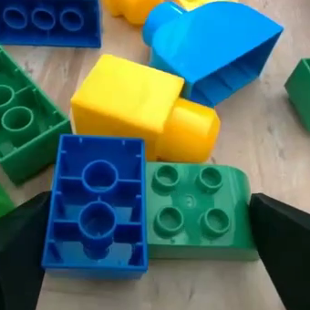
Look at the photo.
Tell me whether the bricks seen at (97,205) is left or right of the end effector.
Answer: Left
